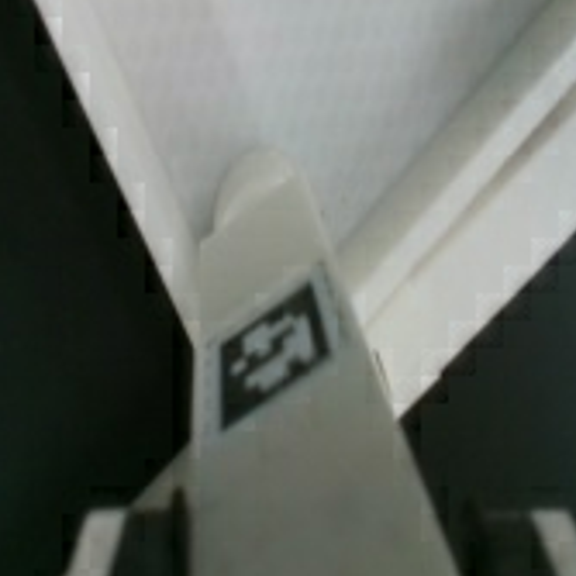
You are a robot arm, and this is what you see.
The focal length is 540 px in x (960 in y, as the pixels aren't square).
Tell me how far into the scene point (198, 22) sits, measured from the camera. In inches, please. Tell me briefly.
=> Estimated at 6.6 inches.
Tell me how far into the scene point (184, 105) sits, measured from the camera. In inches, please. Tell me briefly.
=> Estimated at 6.8 inches.
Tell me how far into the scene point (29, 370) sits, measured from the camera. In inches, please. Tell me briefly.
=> Estimated at 7.3 inches.
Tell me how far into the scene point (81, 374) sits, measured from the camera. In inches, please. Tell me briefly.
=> Estimated at 7.4 inches.
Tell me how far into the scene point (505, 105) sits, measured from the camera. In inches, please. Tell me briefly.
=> Estimated at 6.6 inches.
